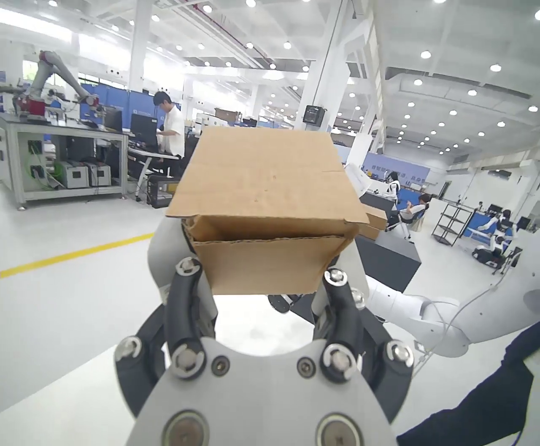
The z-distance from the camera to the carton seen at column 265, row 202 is 86 millimetres.
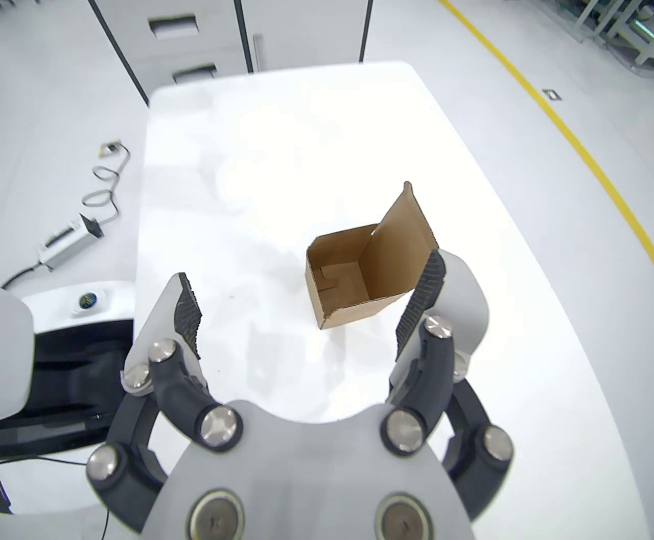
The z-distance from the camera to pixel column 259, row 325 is 326 millimetres.
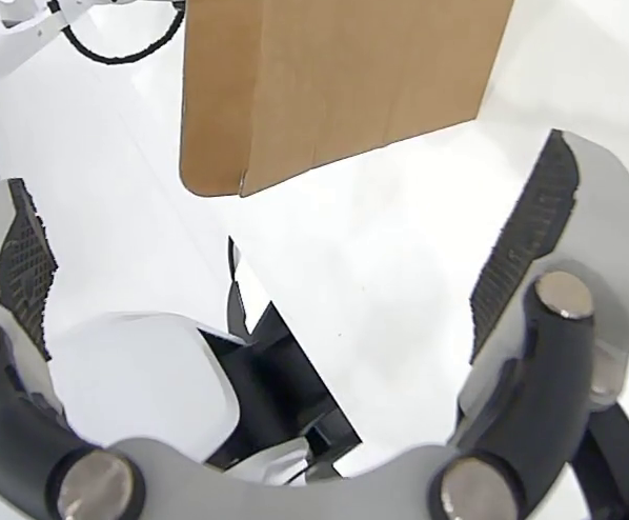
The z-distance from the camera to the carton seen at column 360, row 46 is 165 millimetres.
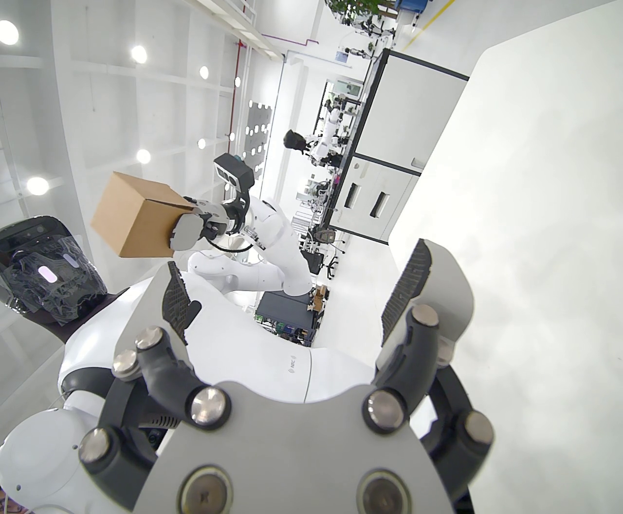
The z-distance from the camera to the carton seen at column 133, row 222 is 266 millimetres.
